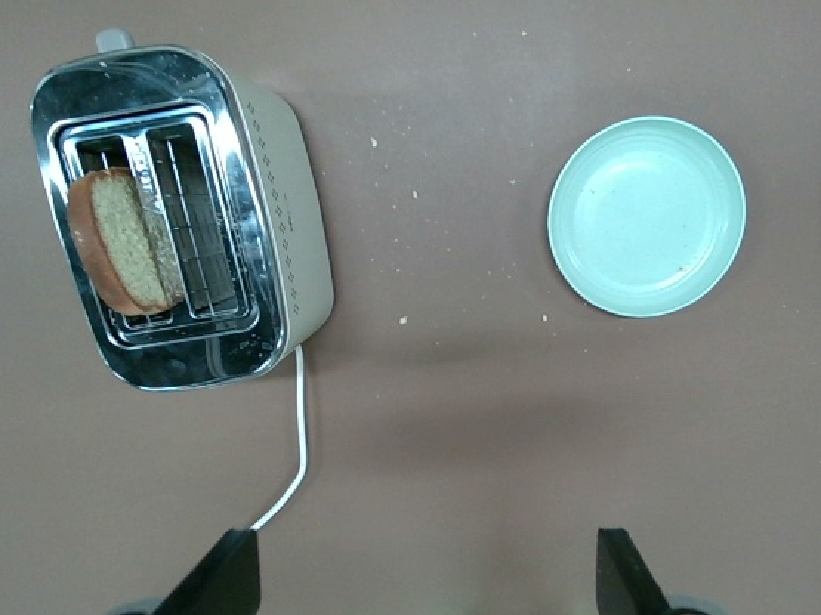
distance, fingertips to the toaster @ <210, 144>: 35.0 cm
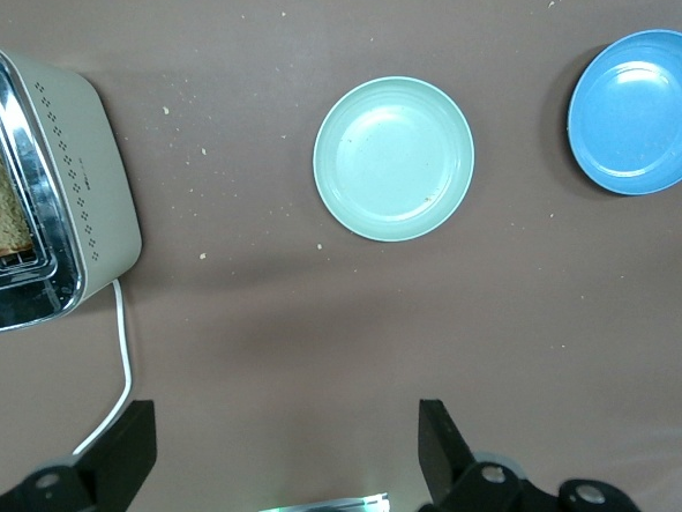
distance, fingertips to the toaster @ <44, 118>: 35.9 cm
